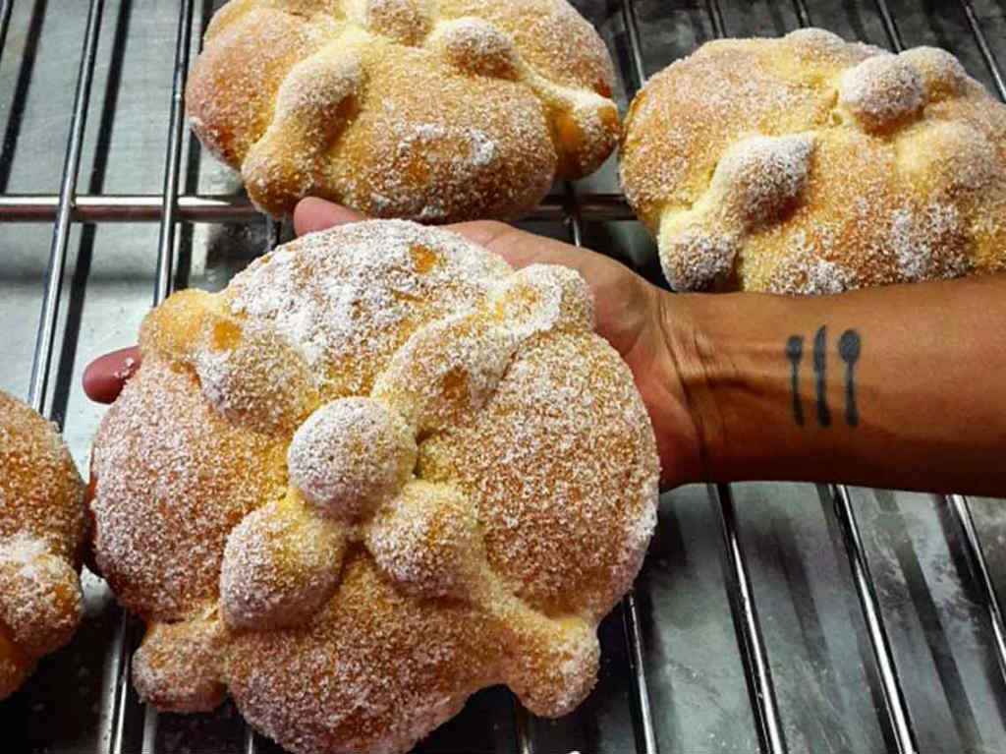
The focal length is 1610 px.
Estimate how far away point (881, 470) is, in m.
0.55
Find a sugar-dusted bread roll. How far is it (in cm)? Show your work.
Position in the image: (374, 487)
Opposite edges: (100, 567), (643, 410)
Size in the image = √((643 − 100)² + (567 − 410)²) = 565 px
Actual size ≈ 16.8 cm
Depth = focal length × actual size ÷ size in the image = 1610 × 16.8 ÷ 565 = 47.9 cm
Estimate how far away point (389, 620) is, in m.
0.47
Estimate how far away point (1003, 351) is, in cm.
53.4
